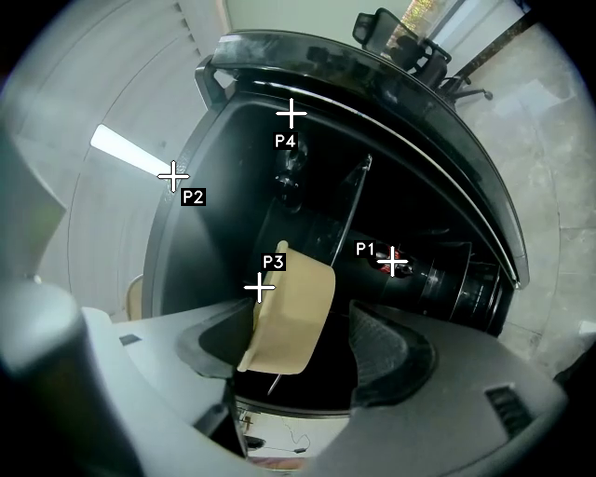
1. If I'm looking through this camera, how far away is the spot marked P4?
11.0 cm
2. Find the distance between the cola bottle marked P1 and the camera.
26.9 cm
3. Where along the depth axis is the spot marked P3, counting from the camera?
38.6 cm
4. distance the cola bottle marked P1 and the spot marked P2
37.9 cm
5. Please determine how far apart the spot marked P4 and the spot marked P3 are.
40.0 cm
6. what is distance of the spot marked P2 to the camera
9.9 cm
